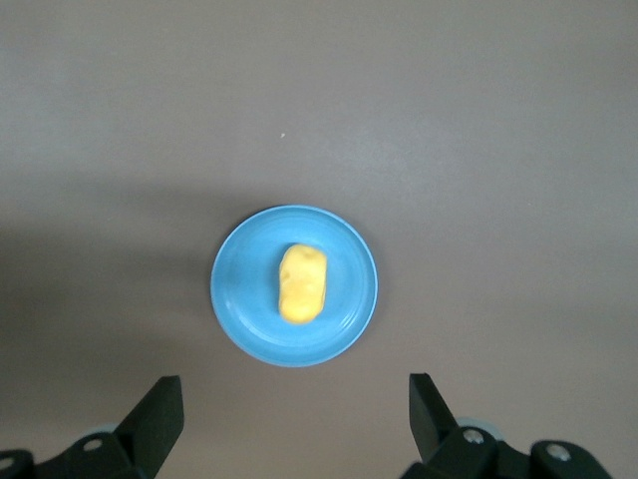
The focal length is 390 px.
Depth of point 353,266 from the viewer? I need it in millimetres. Roughly 466mm from the viewpoint.
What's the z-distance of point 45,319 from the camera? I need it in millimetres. It's 477mm away.
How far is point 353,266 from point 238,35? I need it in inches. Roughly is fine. Around 12in.
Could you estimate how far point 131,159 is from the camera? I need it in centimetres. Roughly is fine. I'd estimate 45cm.
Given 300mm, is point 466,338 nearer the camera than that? No.
